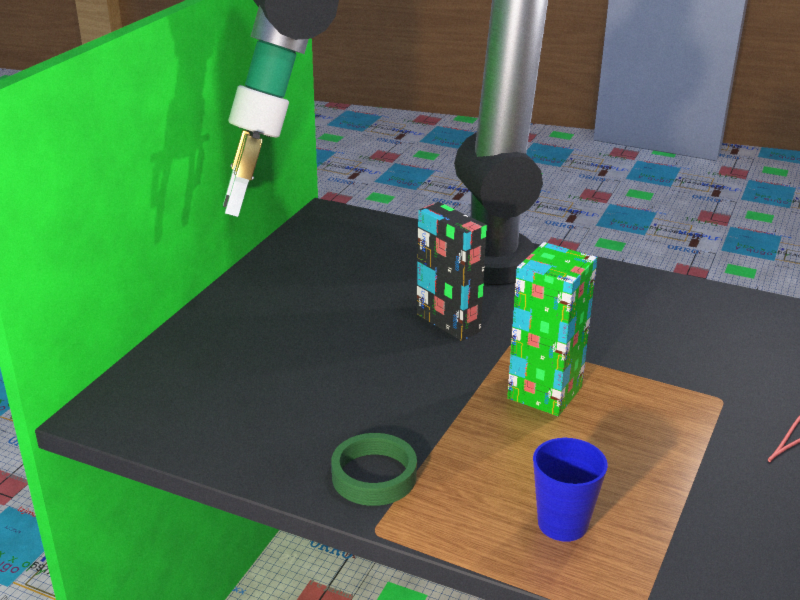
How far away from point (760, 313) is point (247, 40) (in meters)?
0.816

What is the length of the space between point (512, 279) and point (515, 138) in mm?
211

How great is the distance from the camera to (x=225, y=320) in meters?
1.428

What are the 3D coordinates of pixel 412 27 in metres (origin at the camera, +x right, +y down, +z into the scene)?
(0.044, -0.949, 3.606)

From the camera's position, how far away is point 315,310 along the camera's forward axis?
1451 mm

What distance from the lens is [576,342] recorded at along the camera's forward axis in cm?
122.3

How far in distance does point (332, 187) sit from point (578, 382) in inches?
79.76

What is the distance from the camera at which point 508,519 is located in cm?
109.5

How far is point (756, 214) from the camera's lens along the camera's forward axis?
120.47 inches

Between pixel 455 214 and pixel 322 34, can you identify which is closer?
pixel 455 214

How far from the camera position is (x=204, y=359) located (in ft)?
4.419

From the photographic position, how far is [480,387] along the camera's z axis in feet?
4.252

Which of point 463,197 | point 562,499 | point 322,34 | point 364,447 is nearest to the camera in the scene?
point 562,499

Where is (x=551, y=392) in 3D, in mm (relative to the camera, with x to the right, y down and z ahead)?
(181, 110, 1234)

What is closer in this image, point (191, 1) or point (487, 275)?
point (191, 1)

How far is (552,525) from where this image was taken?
1.059 m

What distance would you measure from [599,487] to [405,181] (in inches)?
90.04

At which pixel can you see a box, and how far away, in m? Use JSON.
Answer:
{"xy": [450, 270], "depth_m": 1.351}
